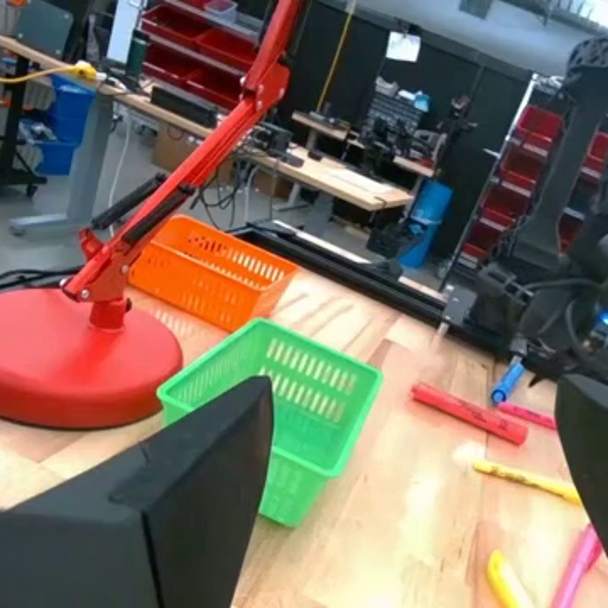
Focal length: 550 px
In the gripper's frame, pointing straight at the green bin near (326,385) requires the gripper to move down.
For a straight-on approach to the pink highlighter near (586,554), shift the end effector 15.1 centimetres right and 25.7 centimetres down.
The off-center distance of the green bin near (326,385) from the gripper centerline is 4.7 centimetres left.
